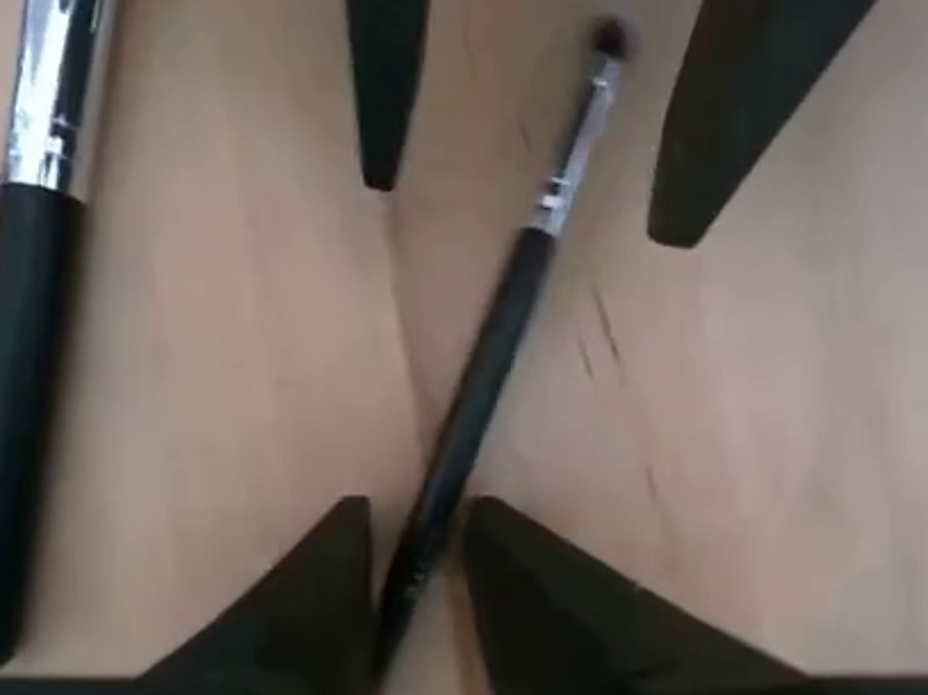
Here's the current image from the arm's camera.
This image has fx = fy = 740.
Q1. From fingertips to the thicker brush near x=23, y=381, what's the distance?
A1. ~0.059 metres.

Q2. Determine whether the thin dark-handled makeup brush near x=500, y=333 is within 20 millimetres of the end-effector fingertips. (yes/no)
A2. No.

